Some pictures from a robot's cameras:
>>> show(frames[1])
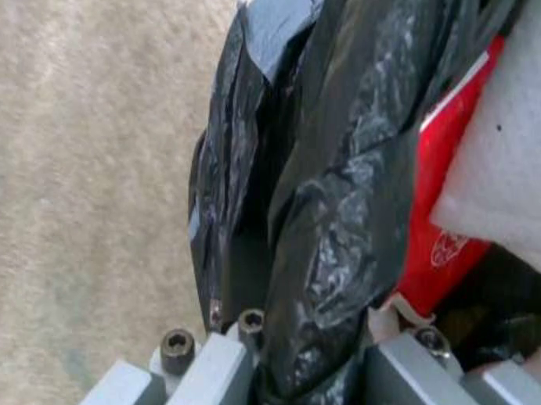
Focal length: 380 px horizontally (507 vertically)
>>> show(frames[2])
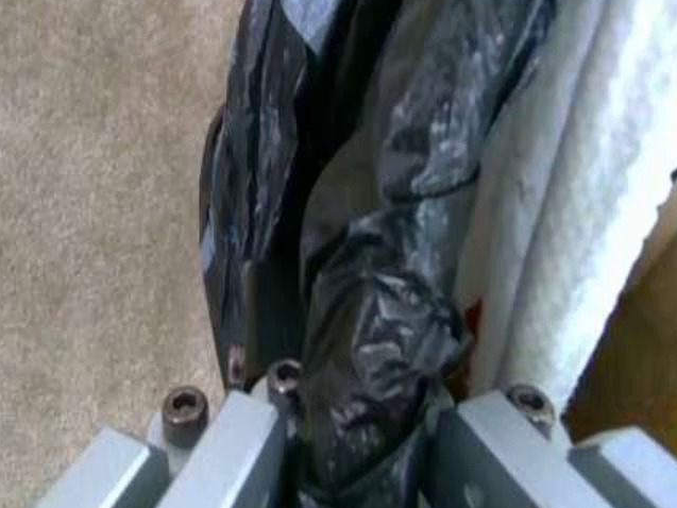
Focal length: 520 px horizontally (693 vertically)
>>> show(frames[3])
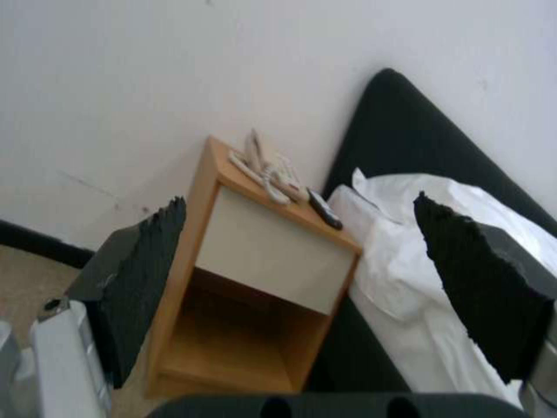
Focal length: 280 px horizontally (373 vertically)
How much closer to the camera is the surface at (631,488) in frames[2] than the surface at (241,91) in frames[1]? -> 0.035 metres
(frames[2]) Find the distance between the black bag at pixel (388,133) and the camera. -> about 0.079 metres
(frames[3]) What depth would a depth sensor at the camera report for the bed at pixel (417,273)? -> about 0.549 metres
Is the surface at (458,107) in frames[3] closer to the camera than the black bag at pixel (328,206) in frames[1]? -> no
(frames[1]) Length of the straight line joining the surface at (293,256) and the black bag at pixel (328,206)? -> about 0.010 metres
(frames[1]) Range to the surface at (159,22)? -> about 0.339 metres
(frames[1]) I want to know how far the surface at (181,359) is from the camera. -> about 0.090 metres
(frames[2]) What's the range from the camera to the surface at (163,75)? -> about 0.368 metres
